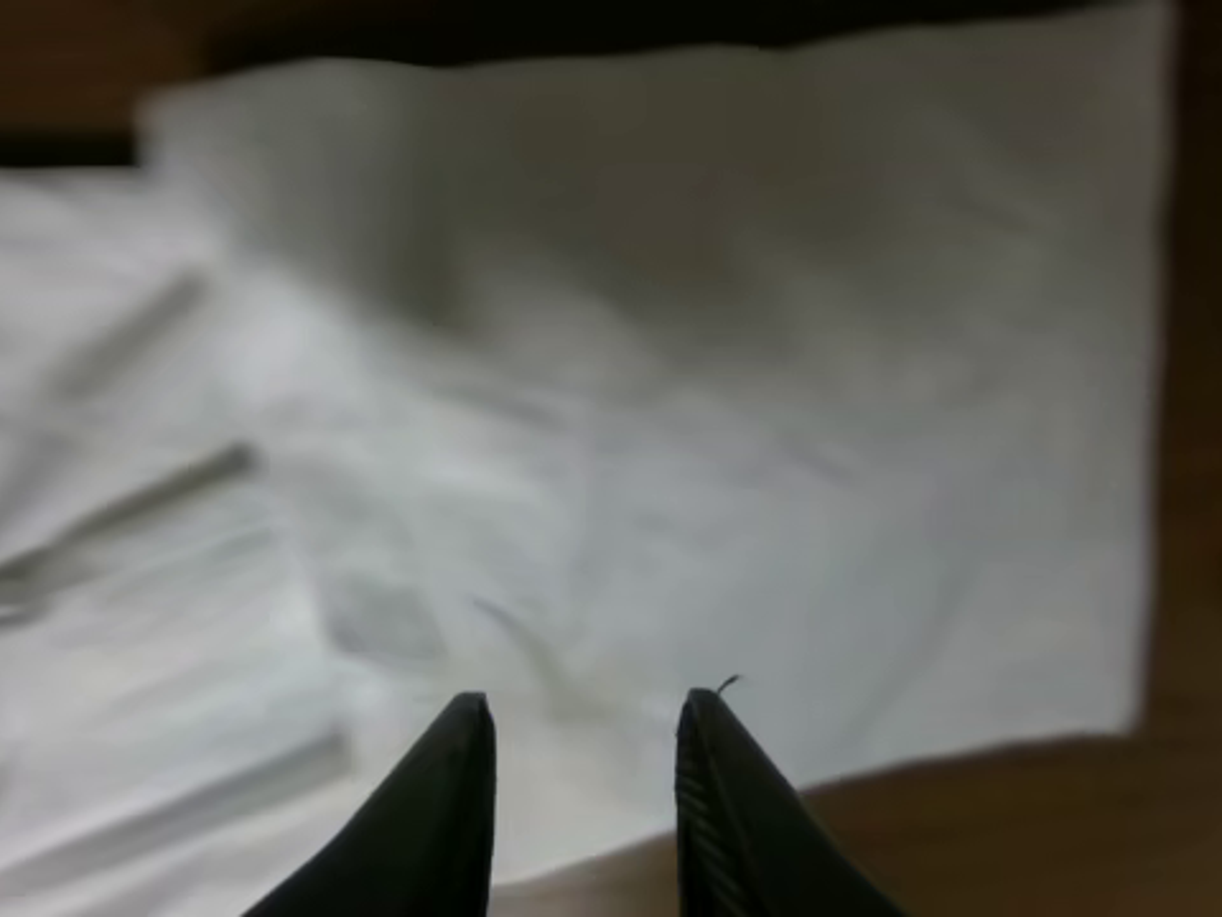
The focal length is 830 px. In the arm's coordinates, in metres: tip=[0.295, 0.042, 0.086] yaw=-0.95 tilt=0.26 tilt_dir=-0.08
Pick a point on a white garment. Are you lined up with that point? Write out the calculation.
White garment: pixel (688, 334)
Going straight down, the gripper lands at: (518, 515)
Error right in the picture ≈ 0.038 m
Error up in the picture ≈ 0.039 m
Picture right, in the arm's axes = (cos(yaw), sin(yaw)) = (cos(-0.95), sin(-0.95)) = (0.582, -0.813)
Picture up, in the arm's axes = (-sin(yaw), cos(yaw)) = (0.813, 0.582)
Move = error right × picture right + error up × picture up = 0.038 × (0.582, -0.813) + 0.039 × (0.813, 0.582) = (0.054, -0.008) m
New position = tip + move = (0.295, 0.042) + (0.054, -0.008) = (0.349, 0.034) m
Distance to move = √(0.054² + (-0.008)²) = 0.055 m
Lined up (within 0.02 m)? 0.055 ≥ 0.02, so no
